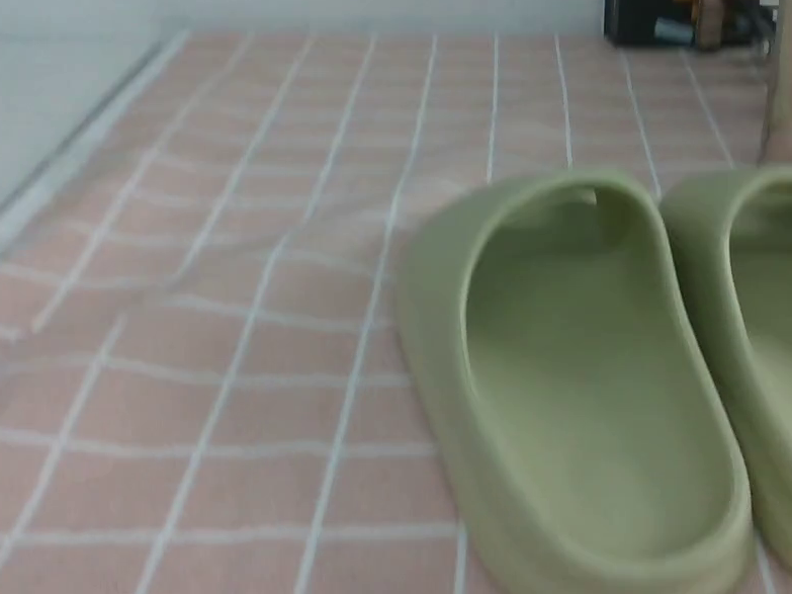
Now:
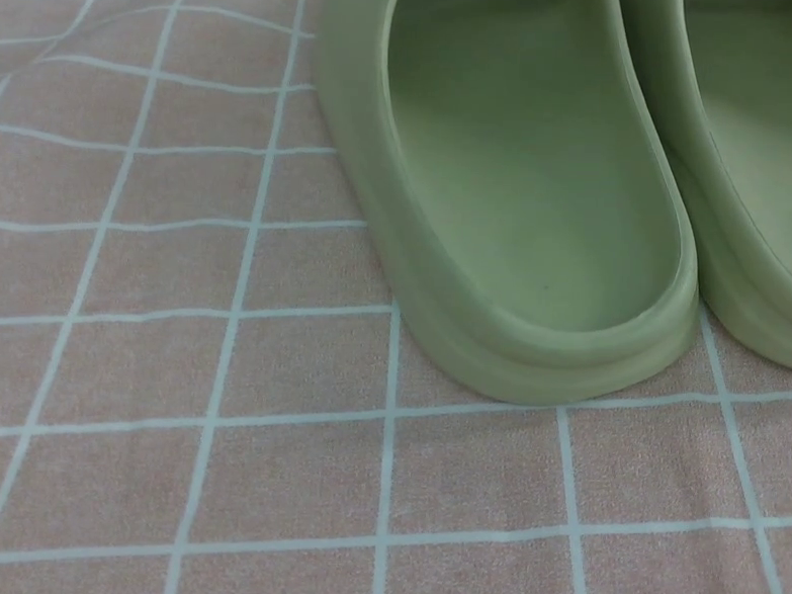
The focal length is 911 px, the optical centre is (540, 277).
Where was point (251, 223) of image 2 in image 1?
[333, 448]
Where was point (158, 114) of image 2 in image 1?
[254, 348]
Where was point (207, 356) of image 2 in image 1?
[287, 577]
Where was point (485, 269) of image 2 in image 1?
[547, 494]
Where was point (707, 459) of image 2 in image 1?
out of view
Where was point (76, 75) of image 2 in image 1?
[184, 313]
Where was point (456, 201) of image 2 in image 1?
[521, 429]
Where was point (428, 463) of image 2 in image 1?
out of view
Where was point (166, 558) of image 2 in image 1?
out of view
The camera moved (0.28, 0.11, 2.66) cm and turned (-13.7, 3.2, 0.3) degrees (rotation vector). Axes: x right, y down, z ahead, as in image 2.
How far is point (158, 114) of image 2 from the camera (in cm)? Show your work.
In image 1: (254, 348)
Lens distortion: small
Without the rotation = (254, 348) rotated by (13.7, -3.2, -0.3) degrees = (193, 130)
Disparity in x = 193 − 158 = 35 px
Pixels from centre = 193 − 540 = -347 px
Depth = (focal length × move right − pixels from centre × move ahead) / disparity = (911 × 0.28 − (-347) × 2.66) / 35 = (255.08 − (-923.02)) / 35 = 1178.1 / 35 = 33.7 cm
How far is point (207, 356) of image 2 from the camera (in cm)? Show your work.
In image 1: (287, 577)
Lens distortion: small
Without the rotation = (287, 577) rotated by (13.7, -3.2, -0.3) degrees = (246, 353)
Disparity in x = 246 − 207 = 39 px
Pixels from centre = 246 − 540 = -294 px
Depth = (focal length × move right − pixels from centre × move ahead) / disparity = (911 × 0.28 − (-294) × 2.66) / 39 = (255.08 − (-782.04)) / 39 = 1037.12 / 39 = 26.6 cm
